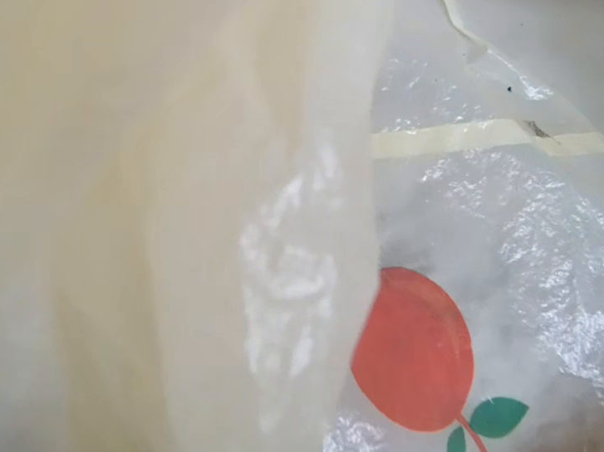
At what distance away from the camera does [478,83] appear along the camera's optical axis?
19.9cm

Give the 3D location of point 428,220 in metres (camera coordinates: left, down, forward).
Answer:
(-0.038, -0.002, 0.178)

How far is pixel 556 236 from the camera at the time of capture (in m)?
0.187

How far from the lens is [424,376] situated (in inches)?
6.50

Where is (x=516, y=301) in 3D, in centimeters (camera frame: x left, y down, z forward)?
(-6.5, 2.1, 17.9)

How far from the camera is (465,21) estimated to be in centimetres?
20.8

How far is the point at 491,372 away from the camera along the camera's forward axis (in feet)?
0.564

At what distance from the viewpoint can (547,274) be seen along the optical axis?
183 millimetres

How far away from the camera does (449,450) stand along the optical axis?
0.162m

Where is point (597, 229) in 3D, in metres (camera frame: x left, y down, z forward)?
(-0.095, 0.000, 0.191)

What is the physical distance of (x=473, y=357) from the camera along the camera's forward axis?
171 mm

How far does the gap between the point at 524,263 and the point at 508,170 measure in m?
0.029

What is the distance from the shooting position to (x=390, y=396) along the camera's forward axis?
0.528 feet

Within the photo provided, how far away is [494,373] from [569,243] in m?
0.048
